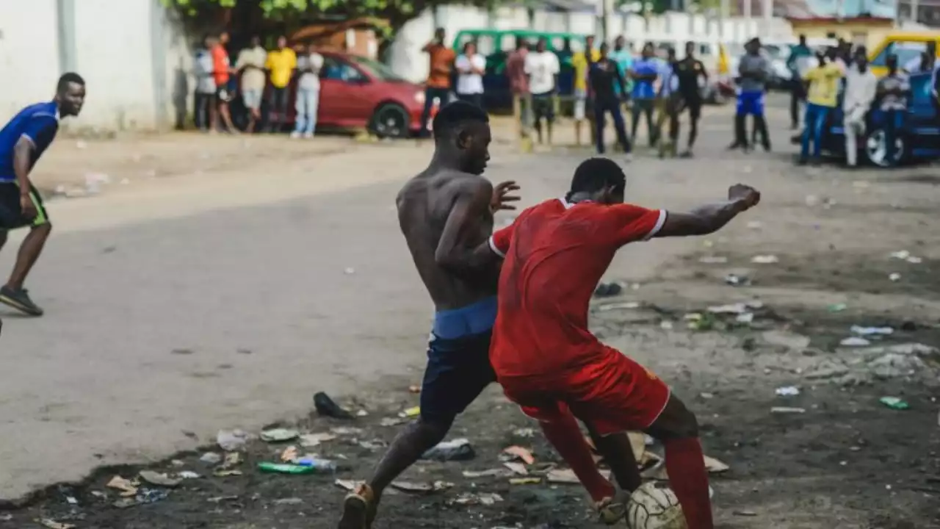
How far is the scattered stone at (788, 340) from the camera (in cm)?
846.1
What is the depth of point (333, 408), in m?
6.871
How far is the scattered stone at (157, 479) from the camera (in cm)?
576.2
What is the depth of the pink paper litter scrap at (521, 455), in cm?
614.1
